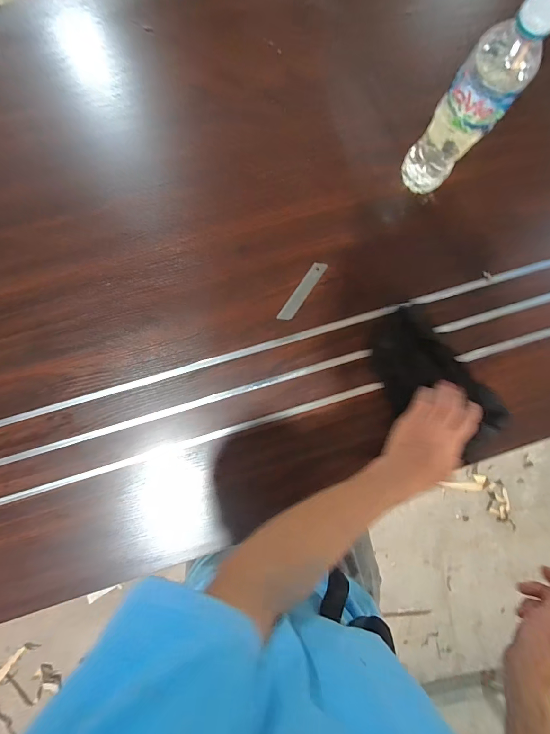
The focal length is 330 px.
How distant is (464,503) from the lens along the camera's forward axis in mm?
1362

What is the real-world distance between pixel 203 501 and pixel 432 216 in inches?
21.12

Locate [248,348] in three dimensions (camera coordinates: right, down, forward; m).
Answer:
(-0.037, -0.026, 0.460)

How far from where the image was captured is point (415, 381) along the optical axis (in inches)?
18.21

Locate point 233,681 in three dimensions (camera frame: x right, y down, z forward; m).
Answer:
(-0.026, 0.199, 0.206)

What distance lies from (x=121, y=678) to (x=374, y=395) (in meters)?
0.378

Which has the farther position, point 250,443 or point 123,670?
point 250,443

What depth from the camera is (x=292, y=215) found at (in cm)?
47.9

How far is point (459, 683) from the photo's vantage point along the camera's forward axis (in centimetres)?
145.3

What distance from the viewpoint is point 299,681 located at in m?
0.240

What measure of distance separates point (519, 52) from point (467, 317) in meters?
0.286

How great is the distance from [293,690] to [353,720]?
1.88 inches

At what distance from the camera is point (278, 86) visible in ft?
1.661

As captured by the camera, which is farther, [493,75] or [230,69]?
[230,69]

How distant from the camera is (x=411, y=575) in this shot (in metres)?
1.344

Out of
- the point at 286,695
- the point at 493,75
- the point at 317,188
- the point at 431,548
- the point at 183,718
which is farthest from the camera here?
the point at 431,548

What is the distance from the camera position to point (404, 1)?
0.539 metres

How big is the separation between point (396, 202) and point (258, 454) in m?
0.432

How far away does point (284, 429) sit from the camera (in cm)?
45.8

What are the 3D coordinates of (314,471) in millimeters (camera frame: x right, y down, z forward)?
(55, 145, 451)

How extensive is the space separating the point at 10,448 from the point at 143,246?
1.059ft

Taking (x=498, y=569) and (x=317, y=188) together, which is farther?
(x=498, y=569)

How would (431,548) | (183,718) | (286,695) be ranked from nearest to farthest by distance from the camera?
(183,718), (286,695), (431,548)
